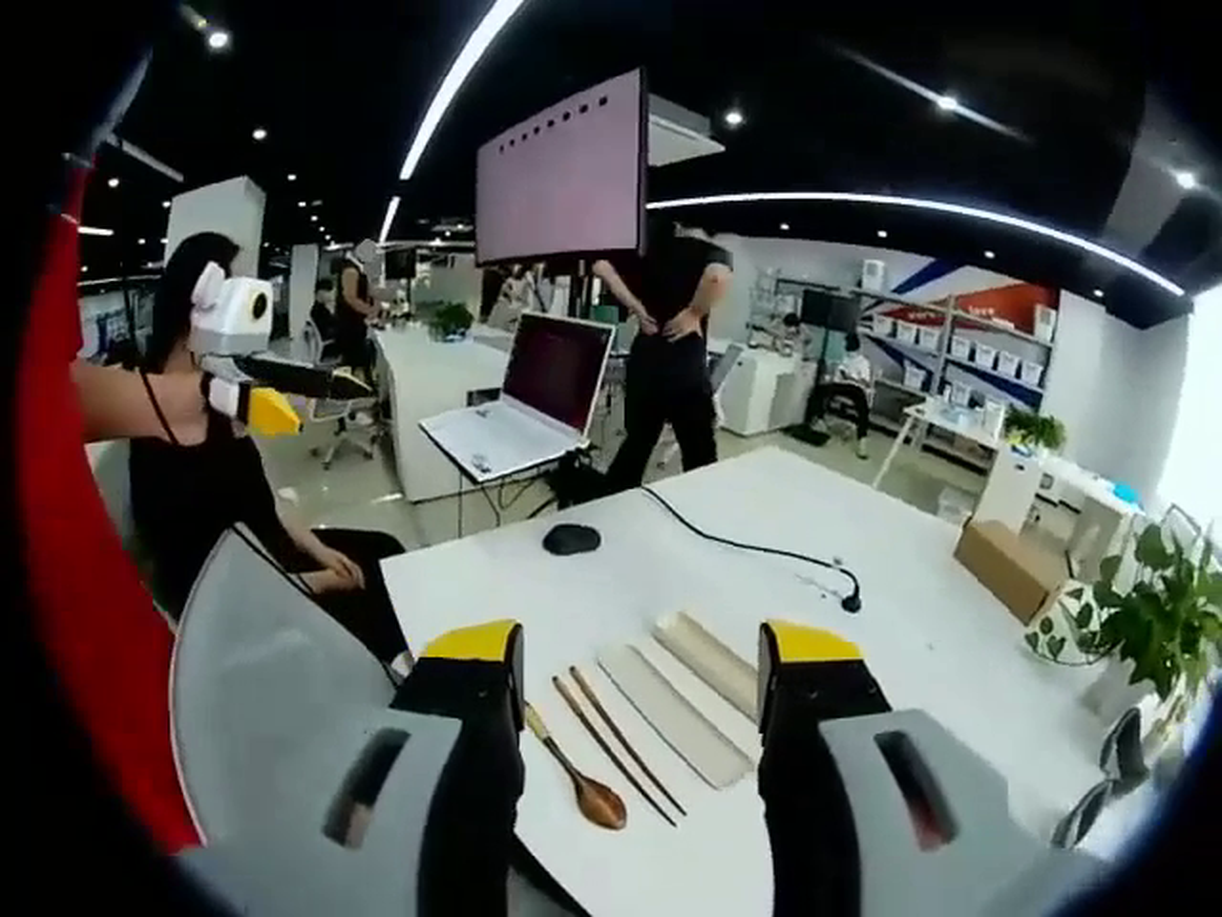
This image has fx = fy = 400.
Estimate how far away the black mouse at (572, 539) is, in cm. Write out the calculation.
Physical size ≈ 9.7 cm
Edge pixels: (545, 539), (600, 539)
Size in the image = 600 - 545 = 55 px
Depth = focal length × physical size / size in the image = 400 × 9.7 / 55 = 70.5 cm
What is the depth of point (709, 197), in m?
4.95
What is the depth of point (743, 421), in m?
4.04
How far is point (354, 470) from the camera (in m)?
2.35
